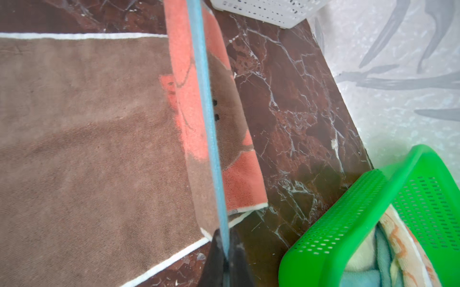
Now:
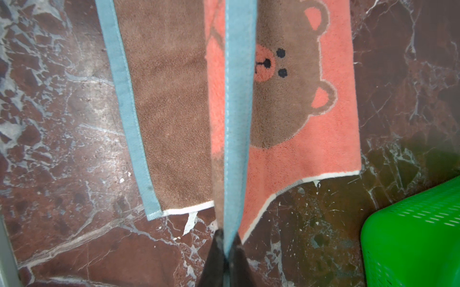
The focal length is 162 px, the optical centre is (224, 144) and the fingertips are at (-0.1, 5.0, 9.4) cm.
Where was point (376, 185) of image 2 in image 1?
[281, 223]
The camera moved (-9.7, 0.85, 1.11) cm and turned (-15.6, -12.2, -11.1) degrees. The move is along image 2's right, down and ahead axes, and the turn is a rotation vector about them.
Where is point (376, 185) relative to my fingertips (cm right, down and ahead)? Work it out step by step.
Match in image 1: (281, 223)
Lens distortion: small
With the camera's turn undone = (281, 223) rotated by (15.6, 12.2, 11.1) degrees = (303, 191)
Shift in x = 303 − 376 = -73 px
Pixels from centre = 303 − 224 = 79 px
Depth = (focal length × move right − pixels from centre × move ahead) ÷ shift = (162 × (-9.7) − 79 × 1.11) ÷ (-73) = (-1571.4 − 87.69) ÷ (-73) = -1659.09 ÷ (-73) = 22.7 cm
Right of the camera ≈ 21.5 cm
Down from the camera ≈ 5.4 cm
Offset = (right, down, depth) − fingertips = (21.5, 5.4, 22.7) − (-0.1, 5.0, 9.4) = (21.6, 0.4, 13.3) cm
Between the fingers? no
